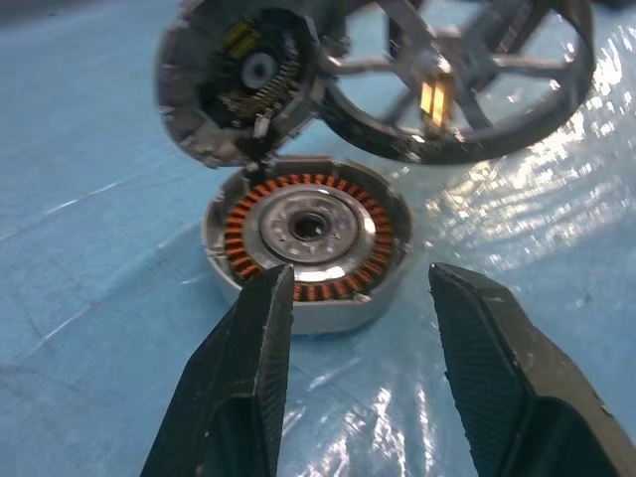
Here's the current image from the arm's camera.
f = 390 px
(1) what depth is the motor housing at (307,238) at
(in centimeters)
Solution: 16.8 centimeters.
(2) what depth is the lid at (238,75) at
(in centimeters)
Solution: 14.6 centimeters.
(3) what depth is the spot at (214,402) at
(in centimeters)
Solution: 6.1 centimeters.
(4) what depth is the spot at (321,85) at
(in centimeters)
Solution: 15.4 centimeters.
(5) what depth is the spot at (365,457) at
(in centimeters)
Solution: 14.2 centimeters.
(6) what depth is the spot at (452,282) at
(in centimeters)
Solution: 8.9 centimeters.
